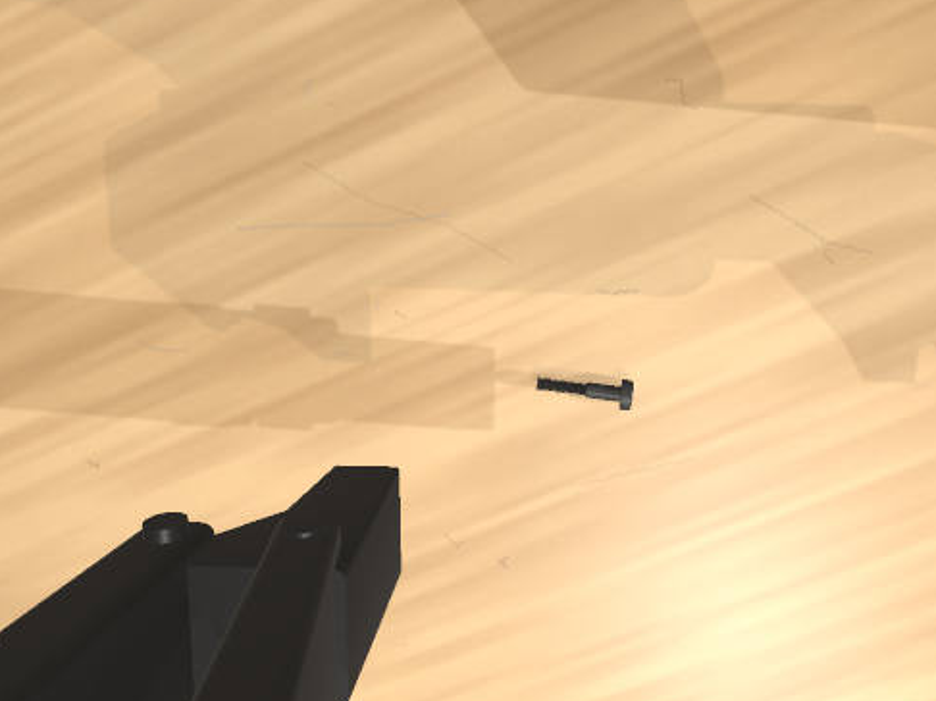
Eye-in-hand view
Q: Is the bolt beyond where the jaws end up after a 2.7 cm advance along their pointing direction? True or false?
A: True
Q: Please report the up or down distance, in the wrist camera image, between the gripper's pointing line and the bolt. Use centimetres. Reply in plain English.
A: Roughly 0.7 cm up.
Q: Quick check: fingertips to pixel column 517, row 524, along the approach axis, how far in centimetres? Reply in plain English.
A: I'd say 4.7 cm.
